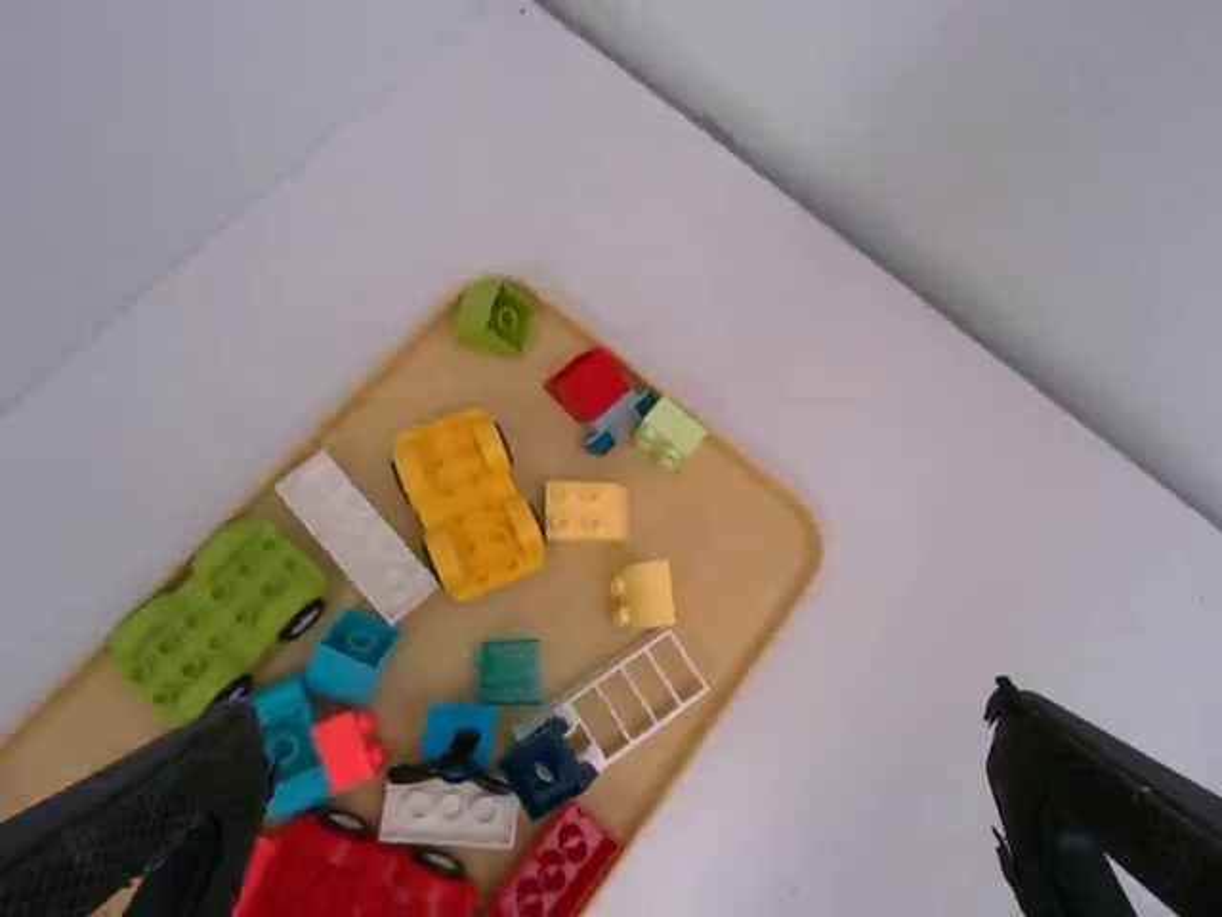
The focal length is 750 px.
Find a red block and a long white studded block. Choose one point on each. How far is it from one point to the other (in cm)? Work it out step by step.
Red block: pixel (592, 383), depth ≈ 41.9 cm
Long white studded block: pixel (337, 514), depth ≈ 39.0 cm
Gap across the image ≈ 15.1 cm
Depth gap = 41.9 - 39.0 = 2.9 cm
Total distance = sqrt(gap across the image^2 + depth gap^2) = sqrt(15.1^2 + 2.9^2) = 15.4 cm
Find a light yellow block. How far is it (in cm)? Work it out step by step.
Position in the image: (587, 511)
Opposite edges: (545, 511), (627, 511)
Span in pixels = 627 - 545 = 82 px
Physical span ≈ 4.5 cm
Distance = focal length * physical span / span in pixels = 750 * 4.5 / 82 = 41.2 cm
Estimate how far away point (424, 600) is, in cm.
39.6
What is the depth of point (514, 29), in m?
0.512
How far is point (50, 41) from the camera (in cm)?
29.1
